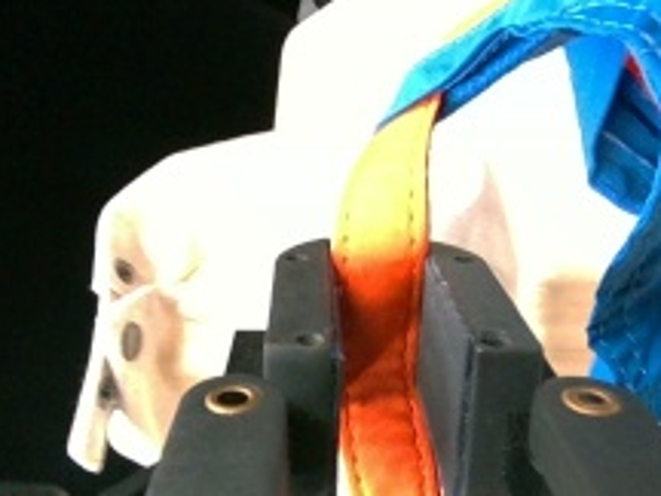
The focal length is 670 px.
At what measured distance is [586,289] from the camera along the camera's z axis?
14.60 inches

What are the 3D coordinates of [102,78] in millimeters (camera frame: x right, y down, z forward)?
(-438, -326, 1267)

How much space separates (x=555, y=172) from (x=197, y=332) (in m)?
0.26

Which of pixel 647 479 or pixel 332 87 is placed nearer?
pixel 647 479

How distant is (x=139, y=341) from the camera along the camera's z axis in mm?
220

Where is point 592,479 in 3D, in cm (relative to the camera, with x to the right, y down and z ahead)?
(2.3, 2.1, 5.9)

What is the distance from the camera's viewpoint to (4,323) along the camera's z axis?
3.664 ft

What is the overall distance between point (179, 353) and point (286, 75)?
529 mm

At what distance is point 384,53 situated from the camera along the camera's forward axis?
570 mm

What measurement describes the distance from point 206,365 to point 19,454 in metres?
1.05

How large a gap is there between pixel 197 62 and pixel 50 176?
0.40 m

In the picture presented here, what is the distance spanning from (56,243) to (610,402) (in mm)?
1226

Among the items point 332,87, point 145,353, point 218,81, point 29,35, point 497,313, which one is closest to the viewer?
point 497,313

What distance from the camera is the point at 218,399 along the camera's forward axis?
7.3cm

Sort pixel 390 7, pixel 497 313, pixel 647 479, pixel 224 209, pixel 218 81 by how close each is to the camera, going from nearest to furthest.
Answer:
pixel 647 479 < pixel 497 313 < pixel 224 209 < pixel 390 7 < pixel 218 81

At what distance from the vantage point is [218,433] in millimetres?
66

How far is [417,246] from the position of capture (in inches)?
4.40

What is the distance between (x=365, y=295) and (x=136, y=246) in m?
0.15

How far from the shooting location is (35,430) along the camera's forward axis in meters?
1.13

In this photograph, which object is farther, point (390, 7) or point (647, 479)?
point (390, 7)

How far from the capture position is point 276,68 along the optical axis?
1.52 metres

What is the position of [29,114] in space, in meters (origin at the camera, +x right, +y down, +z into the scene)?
(-0.539, -0.238, 1.176)

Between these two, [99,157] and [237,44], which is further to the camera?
[237,44]
